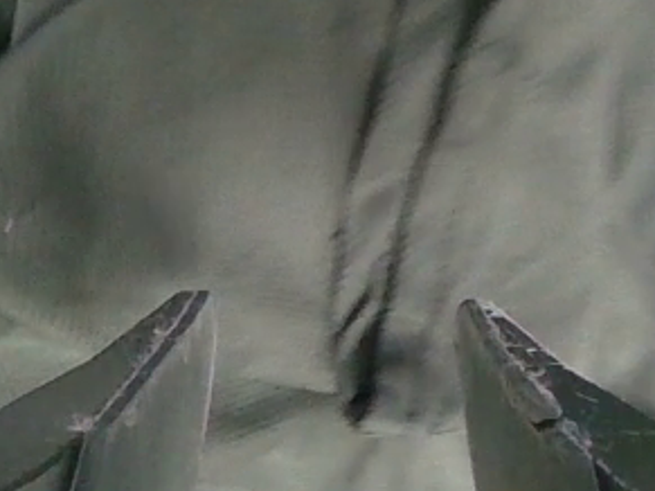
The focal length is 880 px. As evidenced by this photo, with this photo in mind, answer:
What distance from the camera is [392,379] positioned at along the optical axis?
20.3 centimetres

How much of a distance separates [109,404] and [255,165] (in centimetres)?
7.4

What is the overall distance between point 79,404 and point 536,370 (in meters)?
0.054

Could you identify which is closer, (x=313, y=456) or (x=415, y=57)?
(x=415, y=57)

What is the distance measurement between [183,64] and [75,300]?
49 millimetres

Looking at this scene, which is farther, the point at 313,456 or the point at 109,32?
the point at 313,456

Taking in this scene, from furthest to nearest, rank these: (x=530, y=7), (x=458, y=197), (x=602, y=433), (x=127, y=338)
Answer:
(x=458, y=197), (x=530, y=7), (x=127, y=338), (x=602, y=433)

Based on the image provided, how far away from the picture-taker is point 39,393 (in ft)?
0.327

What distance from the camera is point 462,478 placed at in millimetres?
248

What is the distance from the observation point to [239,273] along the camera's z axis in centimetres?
17.7

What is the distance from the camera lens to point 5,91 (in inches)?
5.31

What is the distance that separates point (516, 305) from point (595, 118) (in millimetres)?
49

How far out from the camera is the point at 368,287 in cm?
18.9

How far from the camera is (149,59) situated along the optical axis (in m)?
0.142

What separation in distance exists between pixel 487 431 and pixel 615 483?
0.053m

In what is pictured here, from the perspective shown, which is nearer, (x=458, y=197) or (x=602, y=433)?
(x=602, y=433)

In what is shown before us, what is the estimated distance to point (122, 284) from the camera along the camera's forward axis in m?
0.170

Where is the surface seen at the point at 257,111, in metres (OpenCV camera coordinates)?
(-0.012, -0.024, 0.154)

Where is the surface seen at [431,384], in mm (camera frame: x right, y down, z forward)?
(25, 33, 209)

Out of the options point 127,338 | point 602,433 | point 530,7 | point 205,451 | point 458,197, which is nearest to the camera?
point 602,433

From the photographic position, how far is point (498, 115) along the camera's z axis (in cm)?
16.5

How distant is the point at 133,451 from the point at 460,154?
0.095m

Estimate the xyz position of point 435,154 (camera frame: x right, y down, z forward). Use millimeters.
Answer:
(21, -18, 168)
